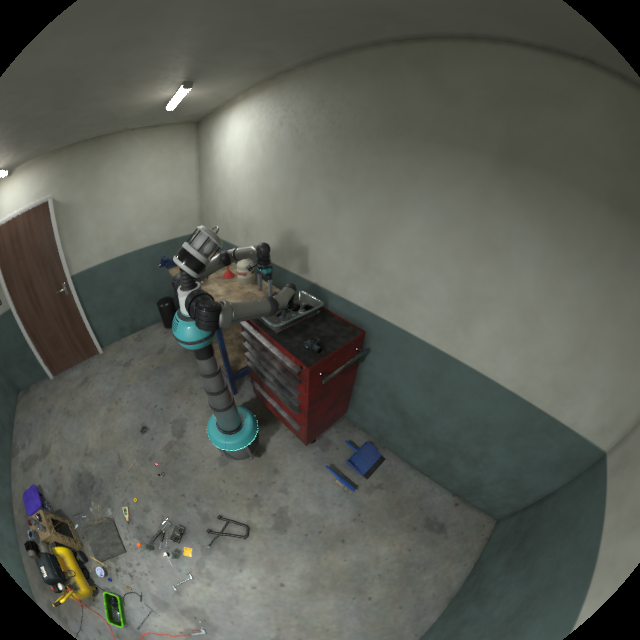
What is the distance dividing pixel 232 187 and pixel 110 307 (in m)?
2.18

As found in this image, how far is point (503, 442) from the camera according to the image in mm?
948

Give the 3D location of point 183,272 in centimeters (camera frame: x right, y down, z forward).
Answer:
(-52.9, -18.4, 82.5)

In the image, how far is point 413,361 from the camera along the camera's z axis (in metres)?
1.26

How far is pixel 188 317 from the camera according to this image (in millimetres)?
884

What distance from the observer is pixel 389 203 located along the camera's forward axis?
101.6cm

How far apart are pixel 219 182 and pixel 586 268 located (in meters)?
2.87

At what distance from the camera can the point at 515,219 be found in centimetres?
64.3

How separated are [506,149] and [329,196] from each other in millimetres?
949

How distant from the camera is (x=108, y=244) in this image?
1970 millimetres

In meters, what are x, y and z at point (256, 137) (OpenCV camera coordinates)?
(-0.489, -1.406, 1.452)

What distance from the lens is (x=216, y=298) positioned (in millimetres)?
1772

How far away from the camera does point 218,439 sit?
132.7cm

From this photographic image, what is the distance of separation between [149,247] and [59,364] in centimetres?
203.9

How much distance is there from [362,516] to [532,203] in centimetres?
196.9

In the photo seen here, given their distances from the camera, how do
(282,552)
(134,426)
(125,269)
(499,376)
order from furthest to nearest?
(125,269) → (134,426) → (282,552) → (499,376)

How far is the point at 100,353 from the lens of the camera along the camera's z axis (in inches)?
88.64

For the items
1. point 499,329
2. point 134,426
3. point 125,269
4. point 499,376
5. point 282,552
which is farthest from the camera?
point 125,269

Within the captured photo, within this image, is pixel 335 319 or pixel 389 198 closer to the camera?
pixel 389 198

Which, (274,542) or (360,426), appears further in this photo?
(360,426)

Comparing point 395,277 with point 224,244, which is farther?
point 224,244

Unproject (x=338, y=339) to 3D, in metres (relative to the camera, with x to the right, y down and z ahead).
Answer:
(0.104, 0.110, 1.355)

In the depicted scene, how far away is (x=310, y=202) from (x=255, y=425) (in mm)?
1480
